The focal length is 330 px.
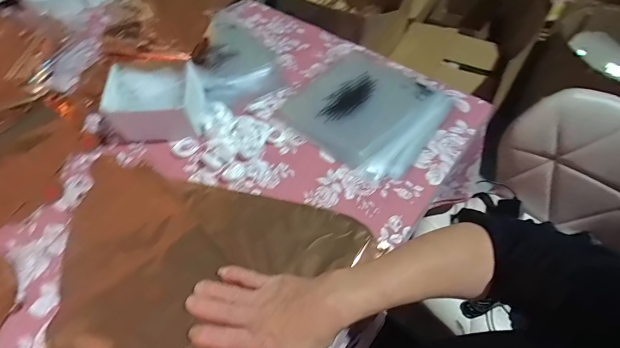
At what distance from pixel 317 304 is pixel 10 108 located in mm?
580

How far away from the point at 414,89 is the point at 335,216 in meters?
0.29

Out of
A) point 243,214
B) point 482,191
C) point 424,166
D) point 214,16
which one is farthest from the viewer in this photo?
point 482,191

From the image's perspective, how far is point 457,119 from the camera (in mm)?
545

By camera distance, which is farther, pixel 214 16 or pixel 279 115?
pixel 214 16

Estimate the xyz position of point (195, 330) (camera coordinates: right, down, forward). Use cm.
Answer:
(-12.3, 16.9, 35.5)

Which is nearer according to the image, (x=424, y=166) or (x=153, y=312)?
(x=153, y=312)

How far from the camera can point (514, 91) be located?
3.362 feet

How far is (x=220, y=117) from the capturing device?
1.708 feet

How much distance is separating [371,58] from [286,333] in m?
0.52

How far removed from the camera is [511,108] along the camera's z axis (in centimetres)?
110.3

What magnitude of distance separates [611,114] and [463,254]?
55.0 centimetres

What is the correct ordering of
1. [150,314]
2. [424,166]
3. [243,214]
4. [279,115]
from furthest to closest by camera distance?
1. [279,115]
2. [424,166]
3. [243,214]
4. [150,314]

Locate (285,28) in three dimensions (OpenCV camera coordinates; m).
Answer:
(-0.052, -0.312, 0.705)

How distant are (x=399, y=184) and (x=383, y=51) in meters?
1.07

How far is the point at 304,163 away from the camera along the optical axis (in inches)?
19.53

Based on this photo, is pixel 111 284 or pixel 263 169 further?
pixel 263 169

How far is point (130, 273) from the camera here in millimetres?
385

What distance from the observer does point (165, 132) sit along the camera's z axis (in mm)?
514

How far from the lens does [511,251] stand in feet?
1.14

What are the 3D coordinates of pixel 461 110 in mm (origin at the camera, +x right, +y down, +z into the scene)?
(256, -107, 557)

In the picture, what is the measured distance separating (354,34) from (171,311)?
1198mm

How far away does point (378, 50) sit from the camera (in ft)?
4.44
